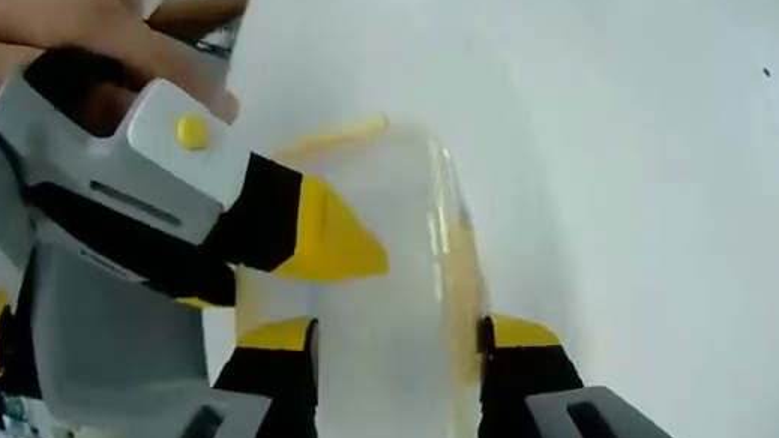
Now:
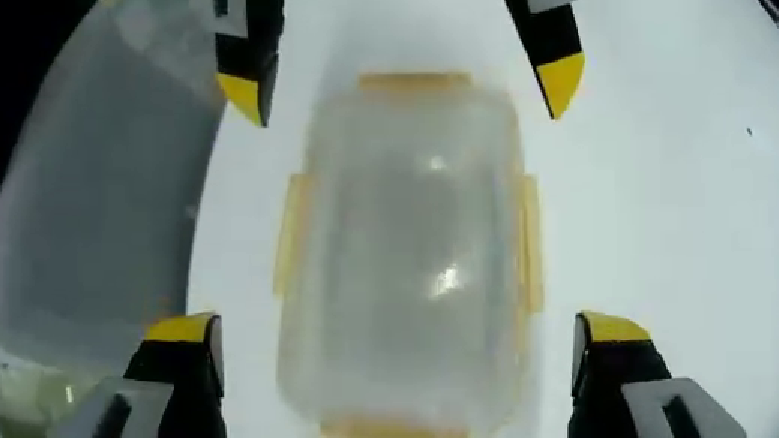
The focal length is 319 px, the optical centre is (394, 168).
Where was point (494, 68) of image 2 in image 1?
[437, 84]
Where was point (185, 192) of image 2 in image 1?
hidden
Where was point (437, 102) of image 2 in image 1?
[376, 139]
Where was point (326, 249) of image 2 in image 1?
[287, 305]
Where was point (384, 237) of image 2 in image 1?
[334, 291]
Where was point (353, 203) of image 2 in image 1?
hidden
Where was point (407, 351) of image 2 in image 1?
[366, 398]
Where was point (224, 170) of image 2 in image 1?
hidden
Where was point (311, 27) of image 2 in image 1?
[261, 77]
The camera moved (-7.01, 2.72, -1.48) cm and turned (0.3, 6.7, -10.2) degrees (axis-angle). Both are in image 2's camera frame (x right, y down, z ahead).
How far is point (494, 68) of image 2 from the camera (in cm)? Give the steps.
In image 1: (437, 84)
Lens distortion: too large to triangulate
Depth by eye: about 25.5 cm
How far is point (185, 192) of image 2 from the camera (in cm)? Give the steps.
In image 1: hidden, so can't triangulate
Depth by eye: about 25.8 cm
